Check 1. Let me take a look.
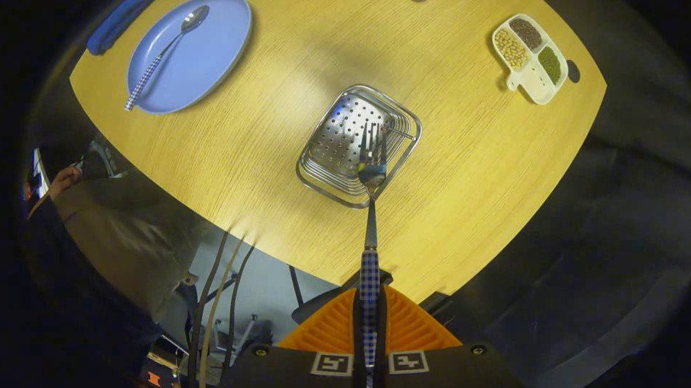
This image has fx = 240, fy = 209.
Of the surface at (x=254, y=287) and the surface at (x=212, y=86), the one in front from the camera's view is the surface at (x=212, y=86).
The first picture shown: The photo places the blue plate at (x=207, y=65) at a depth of 8.5 inches.
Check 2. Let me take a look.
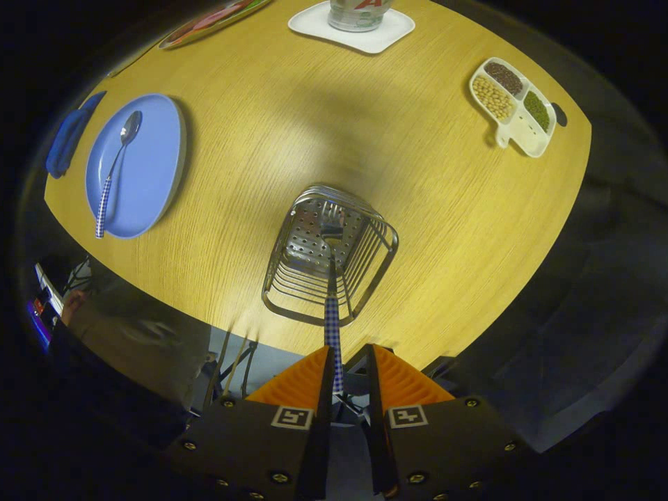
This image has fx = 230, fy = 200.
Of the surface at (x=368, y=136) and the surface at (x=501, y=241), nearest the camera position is the surface at (x=368, y=136).
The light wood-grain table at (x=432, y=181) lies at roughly 8.9 inches from the camera.
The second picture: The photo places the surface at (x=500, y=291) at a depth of 11.9 inches.
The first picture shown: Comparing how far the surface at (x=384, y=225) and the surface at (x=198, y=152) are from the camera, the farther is the surface at (x=384, y=225).
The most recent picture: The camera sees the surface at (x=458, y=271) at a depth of 10.9 inches.
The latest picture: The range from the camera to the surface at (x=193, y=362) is 14.5 inches.
